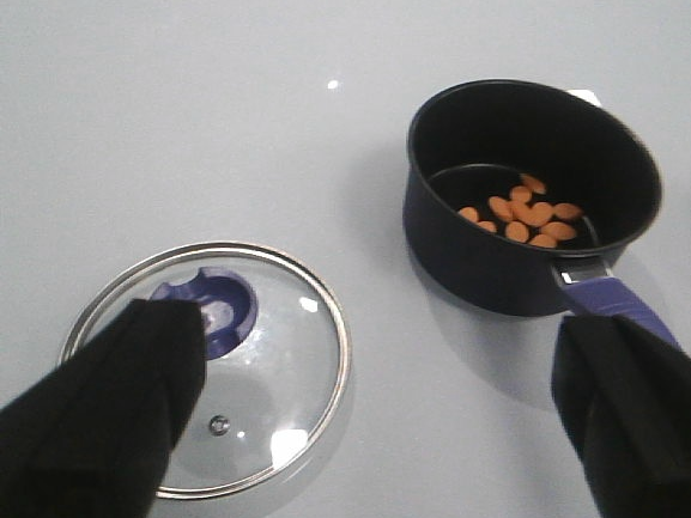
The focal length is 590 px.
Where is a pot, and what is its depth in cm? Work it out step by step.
Pixel: (479, 261)
Edges: (409, 179), (652, 221)
Size in the image = √((652 − 409)² + (221 − 179)²) = 247 px
Real size ≈ 15.0 cm
Depth = focal length × real size ÷ size in the image = 590 × 15.0 ÷ 247 = 35.8 cm
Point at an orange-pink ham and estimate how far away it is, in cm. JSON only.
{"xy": [526, 212], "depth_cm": 47.3}
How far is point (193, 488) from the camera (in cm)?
31.9
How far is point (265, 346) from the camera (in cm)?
38.0
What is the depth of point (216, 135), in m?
0.51
